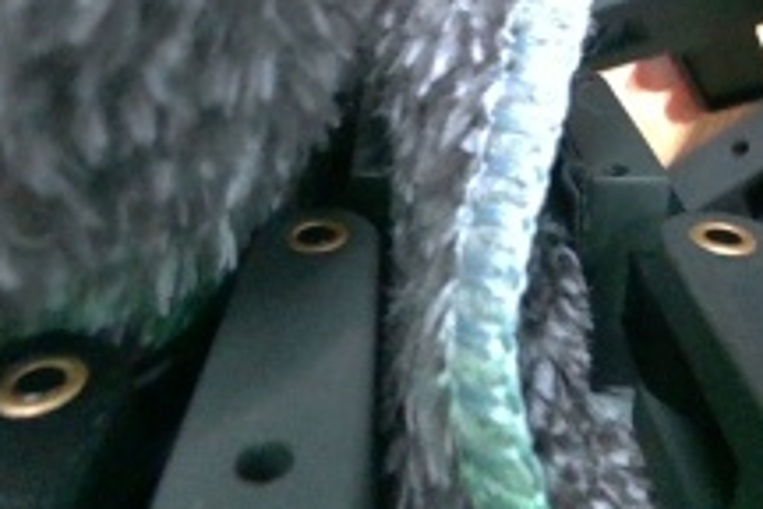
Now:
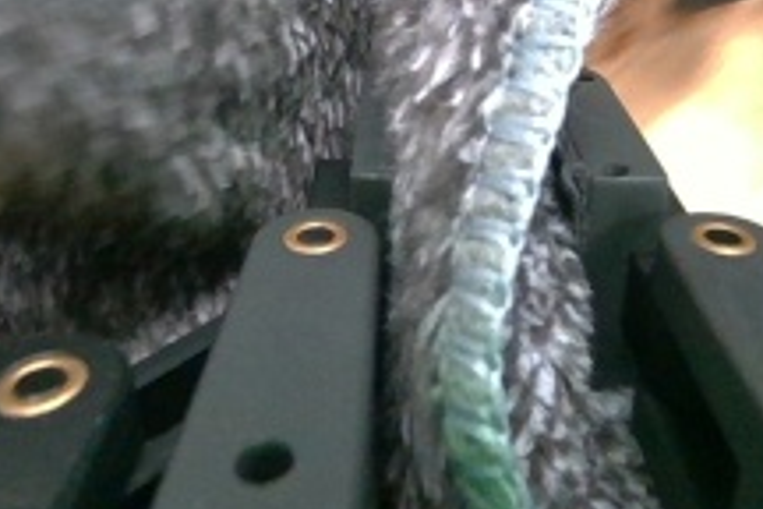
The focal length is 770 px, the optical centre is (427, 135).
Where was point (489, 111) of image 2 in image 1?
moved
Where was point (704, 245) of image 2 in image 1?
on the gripper
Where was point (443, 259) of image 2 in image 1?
moved
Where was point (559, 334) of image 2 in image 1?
moved
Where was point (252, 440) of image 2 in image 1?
on the gripper
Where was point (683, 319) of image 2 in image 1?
on the gripper
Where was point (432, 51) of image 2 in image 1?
moved
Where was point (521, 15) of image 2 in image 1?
moved
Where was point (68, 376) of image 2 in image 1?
on the gripper
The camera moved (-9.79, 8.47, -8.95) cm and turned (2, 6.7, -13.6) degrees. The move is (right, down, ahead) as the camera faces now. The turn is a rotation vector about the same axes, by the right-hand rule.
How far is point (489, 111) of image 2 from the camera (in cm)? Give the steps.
In image 1: it moved, so can't triangulate
Depth: about 7.6 cm
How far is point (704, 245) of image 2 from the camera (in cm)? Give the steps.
In image 1: it moves with the camera, so can't triangulate
Depth: about 7.5 cm
